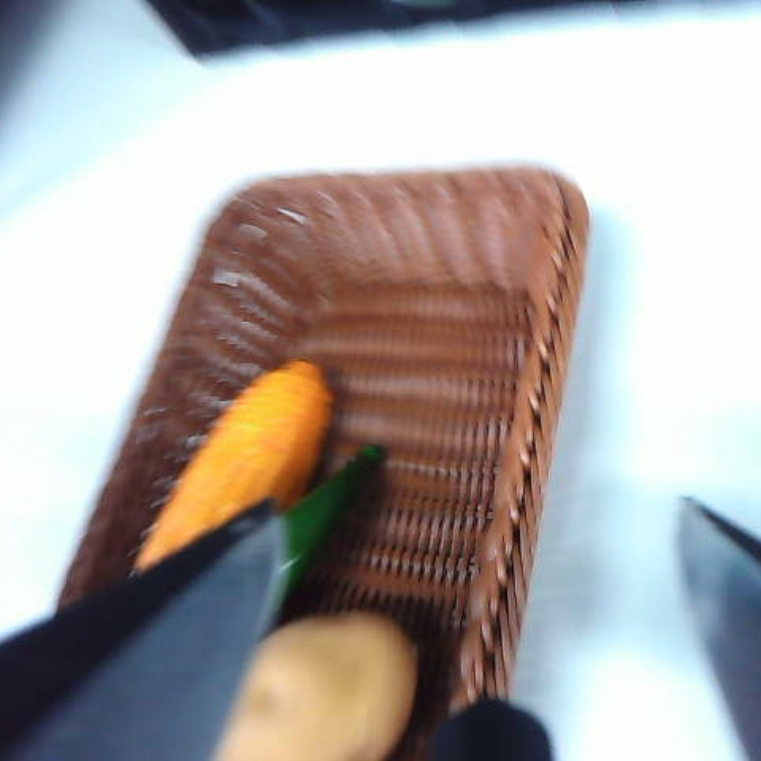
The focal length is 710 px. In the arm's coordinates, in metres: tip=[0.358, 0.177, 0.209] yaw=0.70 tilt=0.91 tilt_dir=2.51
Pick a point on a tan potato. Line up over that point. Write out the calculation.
Tan potato: at (328, 688)
Where the gripper would land: (613, 676)
Offset right in the picture ~ 0.006 m, after correcting for the viewing angle (in raw pixels, the point is left of the landing spot)
Offset up in the picture ~ -0.027 m
Picture right, in the arm's axes = (cos(yaw), sin(yaw)) = (cos(0.70), sin(0.70)) = (0.765, 0.644)
Picture up, in the arm's axes = (-sin(yaw), cos(yaw)) = (-0.644, 0.765)
Move = offset right * picture right + offset up * picture up = 0.006 * (0.765, 0.644) + (-0.027) * (-0.644, 0.765) = (0.022, -0.017) m
Goal = tip + move = (0.358, 0.177) + (0.022, -0.017) = (0.380, 0.160) m
Length of the move = sqrt(0.022**2 + (-0.017)**2) = 0.028 m
Lined up to begin with (within 0.02 m)? 0.028 >= 0.02, so no
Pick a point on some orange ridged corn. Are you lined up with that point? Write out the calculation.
Orange ridged corn: at (257, 452)
Where the gripper would land: (613, 676)
Offset right in the picture ~ -0.133 m
Offset up in the picture ~ 0.084 m
Picture right, in the arm's axes = (cos(yaw), sin(yaw)) = (cos(0.70), sin(0.70)) = (0.765, 0.644)
Picture up, in the arm's axes = (-sin(yaw), cos(yaw)) = (-0.644, 0.765)
Move = offset right * picture right + offset up * picture up = -0.133 * (0.765, 0.644) + 0.084 * (-0.644, 0.765) = (-0.156, -0.021) m
Goal = tip + move = (0.358, 0.177) + (-0.156, -0.021) = (0.202, 0.156) m
Length of the move = sqrt((-0.156)**2 + (-0.021)**2) = 0.157 m
Lined up (within 0.02 m)? 0.157 >= 0.02, so no
